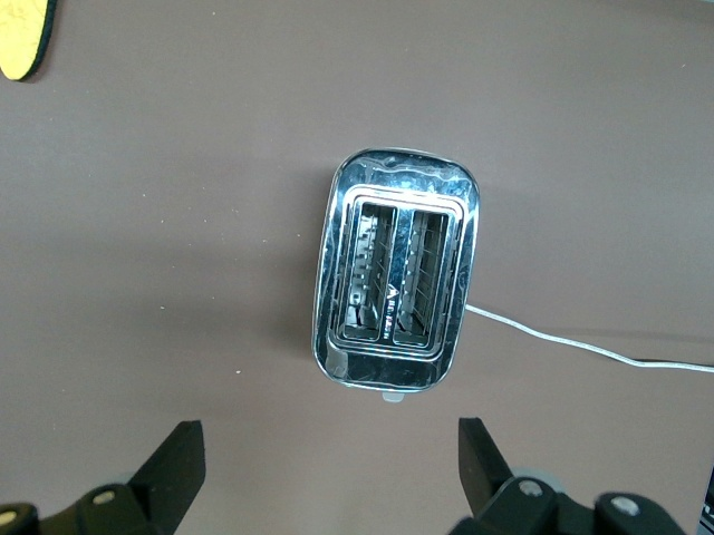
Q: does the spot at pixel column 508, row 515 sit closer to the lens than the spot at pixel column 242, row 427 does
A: Yes
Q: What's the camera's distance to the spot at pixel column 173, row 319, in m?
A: 0.615
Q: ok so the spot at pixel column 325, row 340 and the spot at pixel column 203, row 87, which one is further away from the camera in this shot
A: spot at pixel column 203, row 87
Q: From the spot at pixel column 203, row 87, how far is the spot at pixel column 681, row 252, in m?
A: 0.720
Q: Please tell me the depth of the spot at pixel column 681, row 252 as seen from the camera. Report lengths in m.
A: 0.630
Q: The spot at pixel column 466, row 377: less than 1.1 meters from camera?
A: Yes
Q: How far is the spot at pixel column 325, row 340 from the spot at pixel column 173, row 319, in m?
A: 0.290
